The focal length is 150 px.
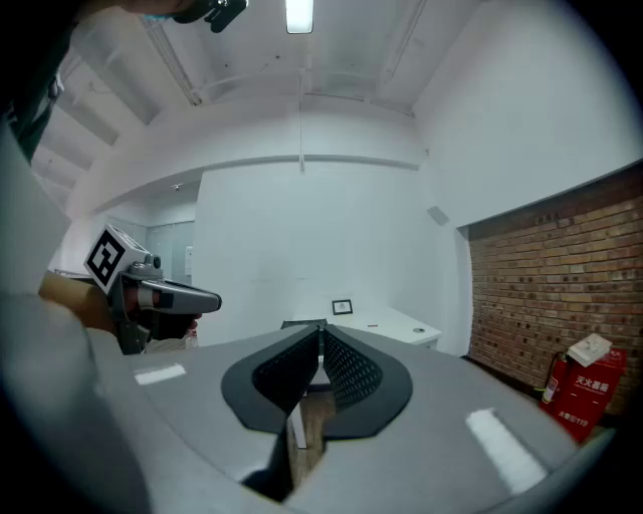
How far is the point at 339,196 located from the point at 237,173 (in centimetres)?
97.5

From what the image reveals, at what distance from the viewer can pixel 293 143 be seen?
48.98 inches

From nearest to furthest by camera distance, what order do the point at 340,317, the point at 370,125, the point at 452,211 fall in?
1. the point at 340,317
2. the point at 452,211
3. the point at 370,125

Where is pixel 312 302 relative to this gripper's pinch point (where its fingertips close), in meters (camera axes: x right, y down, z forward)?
(-0.082, 0.349, 1.056)

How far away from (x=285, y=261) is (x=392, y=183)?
48.89 inches

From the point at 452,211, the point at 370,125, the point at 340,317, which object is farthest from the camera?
the point at 370,125

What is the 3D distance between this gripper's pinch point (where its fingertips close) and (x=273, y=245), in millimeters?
1155

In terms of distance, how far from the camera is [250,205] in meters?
1.202

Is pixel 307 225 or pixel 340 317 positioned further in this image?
pixel 307 225

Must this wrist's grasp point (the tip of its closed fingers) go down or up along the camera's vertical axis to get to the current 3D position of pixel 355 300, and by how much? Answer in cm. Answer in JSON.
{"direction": "down", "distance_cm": 34.5}

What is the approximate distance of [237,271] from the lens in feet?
3.732

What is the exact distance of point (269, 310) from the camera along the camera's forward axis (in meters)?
1.125

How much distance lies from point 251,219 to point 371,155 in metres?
1.258

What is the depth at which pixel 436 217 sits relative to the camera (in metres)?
1.305

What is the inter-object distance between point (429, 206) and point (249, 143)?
188.1 cm

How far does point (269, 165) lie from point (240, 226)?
625 millimetres

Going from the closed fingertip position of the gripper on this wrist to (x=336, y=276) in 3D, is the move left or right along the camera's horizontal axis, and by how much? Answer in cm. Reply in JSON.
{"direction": "right", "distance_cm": 10.2}

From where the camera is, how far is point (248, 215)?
119.2 centimetres

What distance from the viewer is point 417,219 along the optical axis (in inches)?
52.49

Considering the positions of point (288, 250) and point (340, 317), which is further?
point (288, 250)

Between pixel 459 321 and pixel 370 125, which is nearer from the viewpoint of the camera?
pixel 459 321

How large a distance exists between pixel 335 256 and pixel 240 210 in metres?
0.900

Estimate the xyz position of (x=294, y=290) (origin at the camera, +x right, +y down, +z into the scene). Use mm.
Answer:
(-230, 305, 1162)

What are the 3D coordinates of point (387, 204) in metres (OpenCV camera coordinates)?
(0.584, -0.442, 1.315)

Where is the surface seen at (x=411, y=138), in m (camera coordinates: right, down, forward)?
(1.018, -1.331, 1.382)

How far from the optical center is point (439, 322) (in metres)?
1.238

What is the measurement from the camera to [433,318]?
4.057 feet
